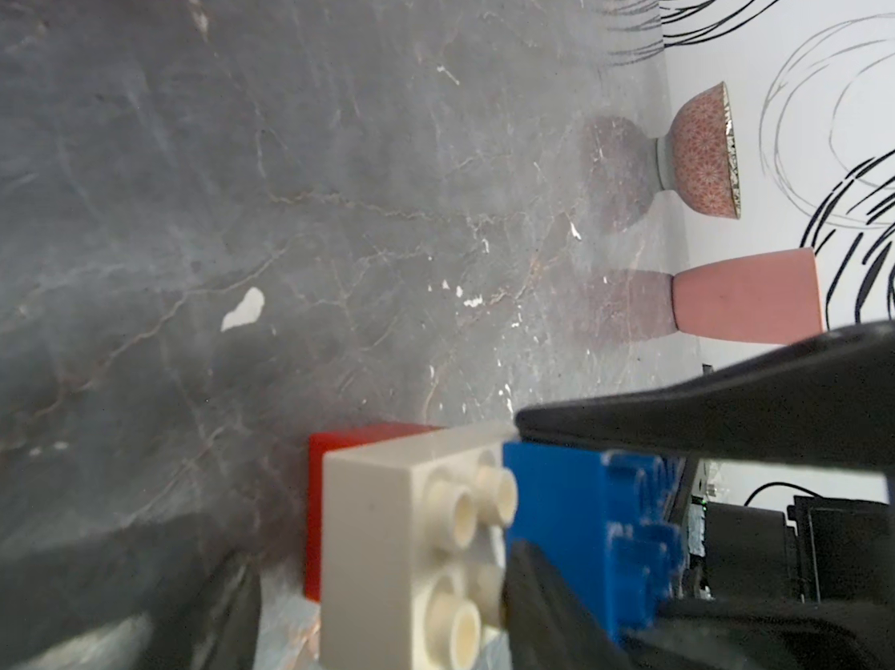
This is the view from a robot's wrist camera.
**Question:** To drag the blue brick at x=594, y=496 away from the cream plastic brick at x=417, y=493, should I pull it leftward in the picture?
(A) yes (B) no
**Answer:** (B) no

**Question:** Which way should the gripper drift, left or right, to steer clear of the blue brick at x=594, y=496?
(A) right (B) left
**Answer:** (B) left

